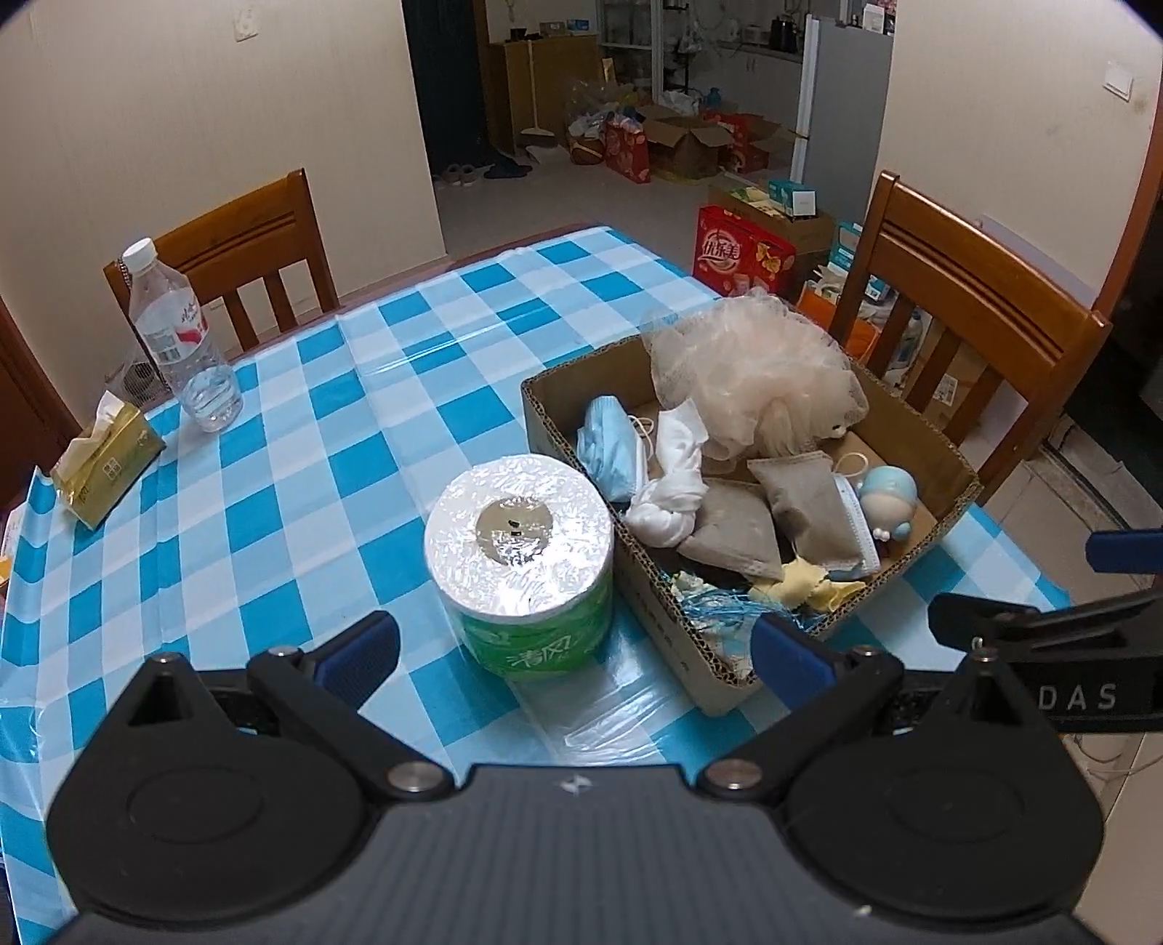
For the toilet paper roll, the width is nine centimetres.
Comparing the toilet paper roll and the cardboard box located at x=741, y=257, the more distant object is the cardboard box.
